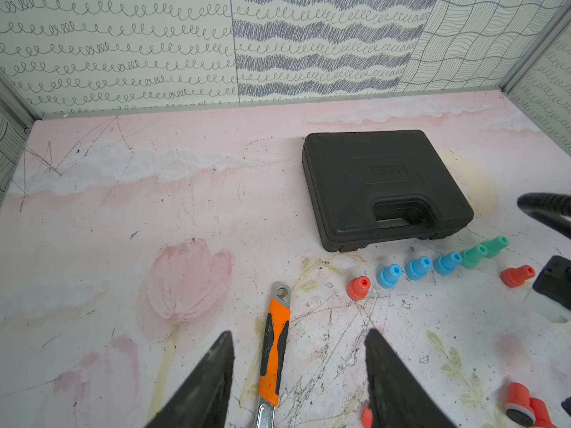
If a robot mixed up left and right and fetched what it thought was the right one of the orange-handled wrench at 279,306 and the red cap at 515,277 in this image, which would it bring, the orange-handled wrench at 279,306 or the red cap at 515,277? Answer: the orange-handled wrench
Which way would a fan aimed from the red cap at 515,277 at the orange-handled wrench at 279,306 push the air, left or right as seen by the camera? Answer: left
